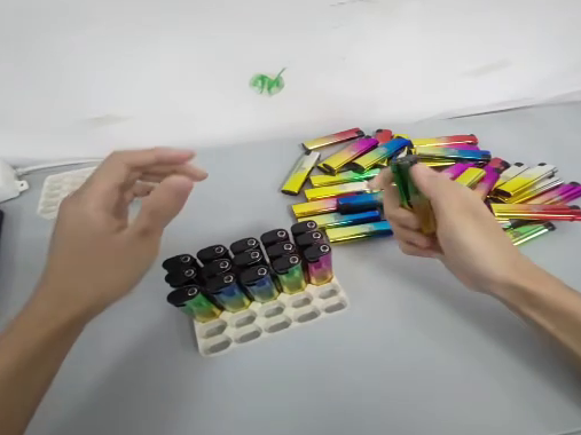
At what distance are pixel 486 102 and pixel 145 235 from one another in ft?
1.520

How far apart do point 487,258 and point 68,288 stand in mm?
232

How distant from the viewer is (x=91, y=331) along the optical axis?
340 mm

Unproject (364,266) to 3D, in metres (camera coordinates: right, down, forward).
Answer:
(0.067, 0.054, 0.340)

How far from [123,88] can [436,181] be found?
0.358 m

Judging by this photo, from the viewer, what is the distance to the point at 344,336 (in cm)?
29.8

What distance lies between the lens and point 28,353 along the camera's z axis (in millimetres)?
218

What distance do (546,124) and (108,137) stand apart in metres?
0.577

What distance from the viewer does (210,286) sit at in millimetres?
260

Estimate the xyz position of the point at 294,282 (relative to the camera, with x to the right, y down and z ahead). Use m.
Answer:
(0.005, 0.067, 0.319)

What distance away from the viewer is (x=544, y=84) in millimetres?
418

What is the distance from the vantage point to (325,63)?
0.361 metres

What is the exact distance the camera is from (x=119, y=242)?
212 millimetres

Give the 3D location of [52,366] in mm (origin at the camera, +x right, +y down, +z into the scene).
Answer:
(-126, 101, 235)

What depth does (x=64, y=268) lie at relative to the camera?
213mm

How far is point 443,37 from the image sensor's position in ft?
1.108
